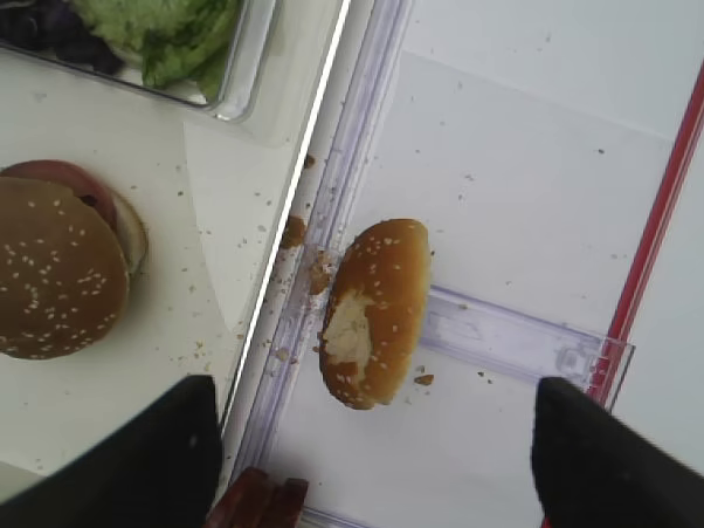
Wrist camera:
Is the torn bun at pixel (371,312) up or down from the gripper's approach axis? Shift down.
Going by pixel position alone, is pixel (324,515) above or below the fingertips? Pixel (324,515) appears below the fingertips in the picture.
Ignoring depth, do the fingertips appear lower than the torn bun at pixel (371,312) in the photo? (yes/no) Yes.
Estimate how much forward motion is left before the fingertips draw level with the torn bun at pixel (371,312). About 10.8 cm, forward only.
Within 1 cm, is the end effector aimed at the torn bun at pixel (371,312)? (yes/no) No.
